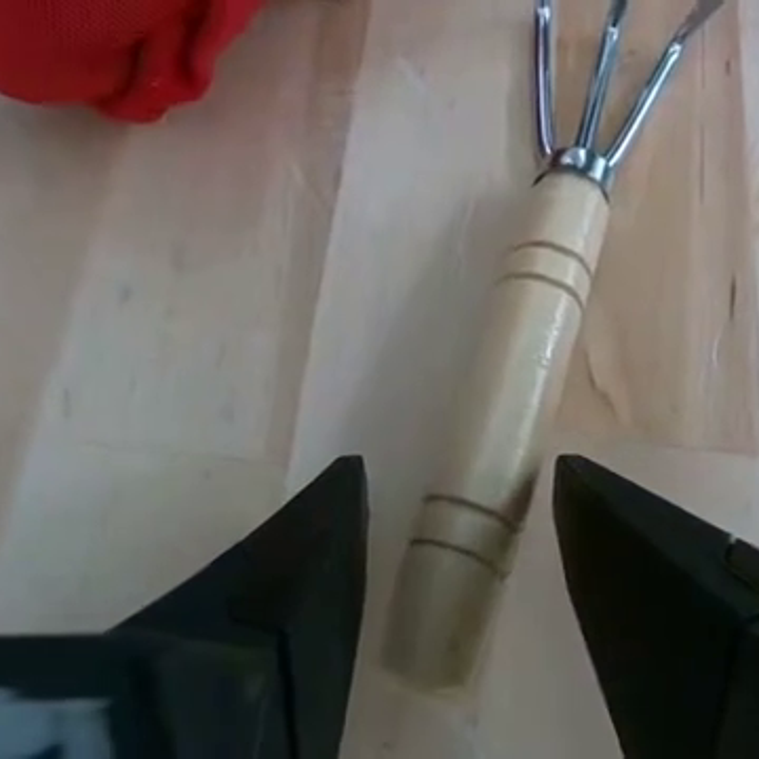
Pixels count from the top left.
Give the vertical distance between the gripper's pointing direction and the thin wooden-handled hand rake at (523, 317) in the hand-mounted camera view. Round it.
Up: 2 centimetres
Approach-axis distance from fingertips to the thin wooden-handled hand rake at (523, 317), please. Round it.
2 centimetres
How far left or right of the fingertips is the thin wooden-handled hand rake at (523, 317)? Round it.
Right: 1 centimetre
